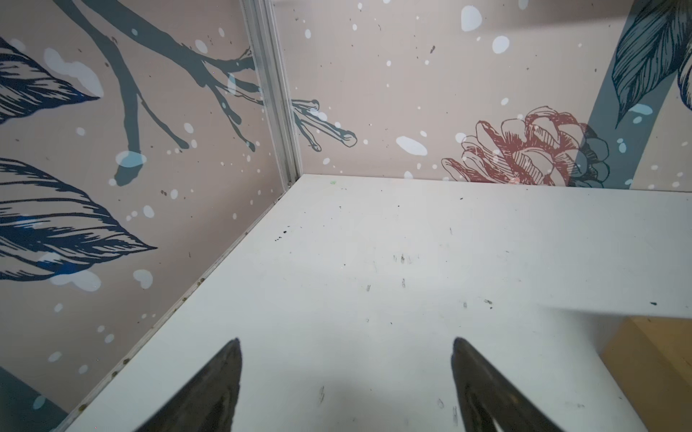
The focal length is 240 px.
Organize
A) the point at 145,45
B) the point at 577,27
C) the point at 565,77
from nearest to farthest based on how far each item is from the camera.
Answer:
the point at 145,45
the point at 577,27
the point at 565,77

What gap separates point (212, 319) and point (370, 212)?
0.25 meters

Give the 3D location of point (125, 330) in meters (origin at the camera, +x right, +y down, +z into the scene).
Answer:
(-0.255, 0.131, 0.282)

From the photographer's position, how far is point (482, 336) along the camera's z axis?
21.8 centimetres

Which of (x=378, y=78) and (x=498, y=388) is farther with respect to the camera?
(x=378, y=78)

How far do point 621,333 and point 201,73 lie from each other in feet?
1.72

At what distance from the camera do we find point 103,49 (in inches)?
9.71

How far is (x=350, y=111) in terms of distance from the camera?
49.4cm

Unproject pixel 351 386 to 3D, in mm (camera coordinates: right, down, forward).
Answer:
(6, 132, 195)

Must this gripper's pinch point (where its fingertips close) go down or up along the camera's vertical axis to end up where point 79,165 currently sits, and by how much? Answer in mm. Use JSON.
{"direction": "up", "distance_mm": 92}

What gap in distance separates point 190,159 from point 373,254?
28.8 centimetres

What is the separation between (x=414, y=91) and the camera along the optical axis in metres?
0.45

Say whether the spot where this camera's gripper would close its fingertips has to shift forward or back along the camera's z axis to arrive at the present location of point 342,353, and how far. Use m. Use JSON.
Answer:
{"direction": "forward", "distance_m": 0.123}

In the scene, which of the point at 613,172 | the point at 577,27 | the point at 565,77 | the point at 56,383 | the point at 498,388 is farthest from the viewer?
the point at 613,172

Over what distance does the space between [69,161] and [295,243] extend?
0.24 metres

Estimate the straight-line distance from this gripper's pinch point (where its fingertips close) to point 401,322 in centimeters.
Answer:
16.1

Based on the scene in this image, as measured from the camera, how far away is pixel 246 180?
0.46m

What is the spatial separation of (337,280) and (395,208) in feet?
0.54

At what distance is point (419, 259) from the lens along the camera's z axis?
0.30m

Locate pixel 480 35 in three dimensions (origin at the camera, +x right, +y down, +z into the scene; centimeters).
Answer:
(21.7, -26.2, 38.7)

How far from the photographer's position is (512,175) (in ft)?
1.52

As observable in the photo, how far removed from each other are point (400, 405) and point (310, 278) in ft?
0.49

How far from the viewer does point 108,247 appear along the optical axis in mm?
262

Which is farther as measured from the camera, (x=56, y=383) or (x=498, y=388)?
(x=56, y=383)

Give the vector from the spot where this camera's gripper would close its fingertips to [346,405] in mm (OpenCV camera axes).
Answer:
(2, 88, 91)

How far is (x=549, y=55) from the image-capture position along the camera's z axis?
0.38m

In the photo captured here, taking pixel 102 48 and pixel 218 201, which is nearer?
pixel 102 48
